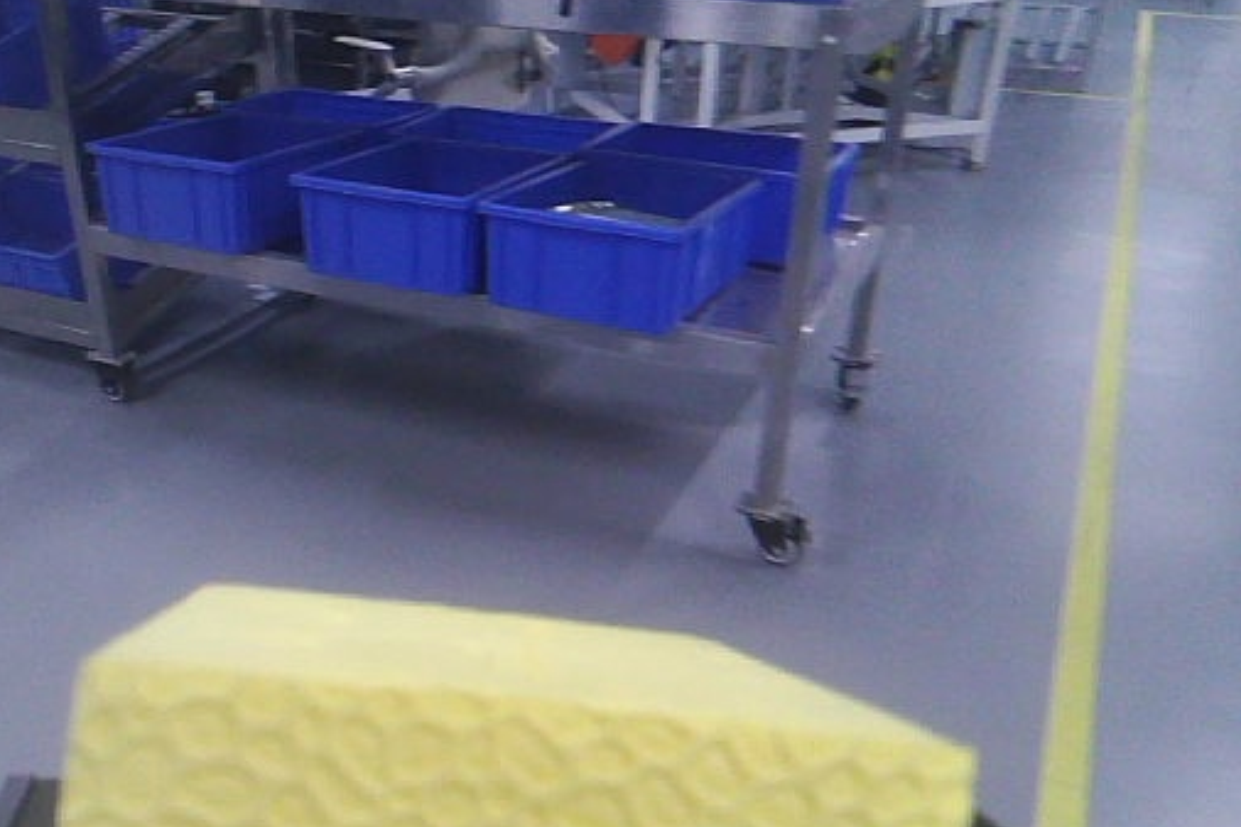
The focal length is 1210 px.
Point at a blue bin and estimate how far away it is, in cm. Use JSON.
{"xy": [638, 271], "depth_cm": 182.7}
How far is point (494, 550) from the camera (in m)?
2.06
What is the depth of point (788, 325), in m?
1.80
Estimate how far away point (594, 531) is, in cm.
212.5
